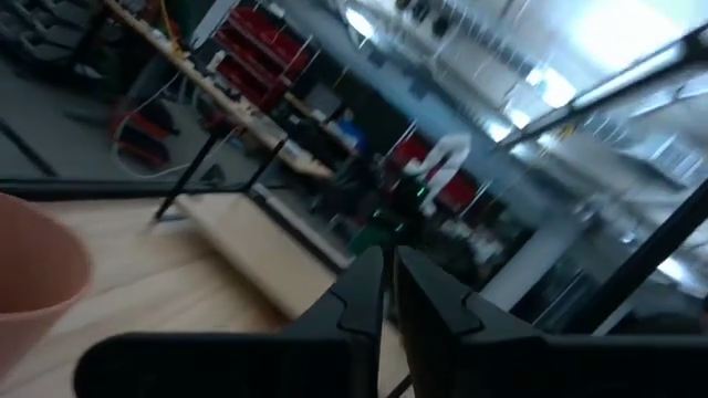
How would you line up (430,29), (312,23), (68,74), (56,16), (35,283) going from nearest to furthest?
1. (35,283)
2. (56,16)
3. (68,74)
4. (430,29)
5. (312,23)

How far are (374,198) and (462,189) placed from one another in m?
4.075

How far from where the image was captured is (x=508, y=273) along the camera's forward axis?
14.952ft

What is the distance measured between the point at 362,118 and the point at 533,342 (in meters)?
4.778

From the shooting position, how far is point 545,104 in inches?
156.95

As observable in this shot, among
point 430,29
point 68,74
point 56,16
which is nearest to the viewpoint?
point 56,16

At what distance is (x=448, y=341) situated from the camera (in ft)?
0.203

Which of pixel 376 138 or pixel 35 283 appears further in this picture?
pixel 376 138

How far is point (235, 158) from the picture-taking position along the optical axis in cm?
368.4

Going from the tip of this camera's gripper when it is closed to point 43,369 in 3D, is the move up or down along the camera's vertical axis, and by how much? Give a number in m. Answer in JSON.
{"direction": "down", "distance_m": 0.100}

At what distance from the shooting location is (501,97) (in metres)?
4.223

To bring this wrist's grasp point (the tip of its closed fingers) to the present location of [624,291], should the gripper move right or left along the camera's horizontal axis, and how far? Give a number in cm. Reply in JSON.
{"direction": "right", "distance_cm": 50.8}

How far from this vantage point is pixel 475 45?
13.748 feet

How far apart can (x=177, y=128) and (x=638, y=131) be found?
13.755 ft

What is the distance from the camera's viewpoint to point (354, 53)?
4.645 meters

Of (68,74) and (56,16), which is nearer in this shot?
(56,16)

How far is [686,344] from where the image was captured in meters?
0.035

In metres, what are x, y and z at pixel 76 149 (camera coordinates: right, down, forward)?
(-1.713, -0.325, 2.170)

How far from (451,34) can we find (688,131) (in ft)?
8.399

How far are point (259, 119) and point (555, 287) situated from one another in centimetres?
411.7

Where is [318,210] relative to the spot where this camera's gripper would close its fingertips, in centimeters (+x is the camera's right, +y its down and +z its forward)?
(-53.3, 8.6, 477.5)

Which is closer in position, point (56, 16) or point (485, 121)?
point (56, 16)

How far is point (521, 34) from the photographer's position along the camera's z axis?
133.06 inches

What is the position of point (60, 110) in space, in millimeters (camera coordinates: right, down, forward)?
(-2017, -633, 2411)

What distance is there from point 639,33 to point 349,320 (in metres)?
3.484

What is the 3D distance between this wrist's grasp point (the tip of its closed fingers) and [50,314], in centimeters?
15.8

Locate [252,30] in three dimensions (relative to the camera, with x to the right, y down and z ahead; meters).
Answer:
(-1.388, -2.308, 4.762)
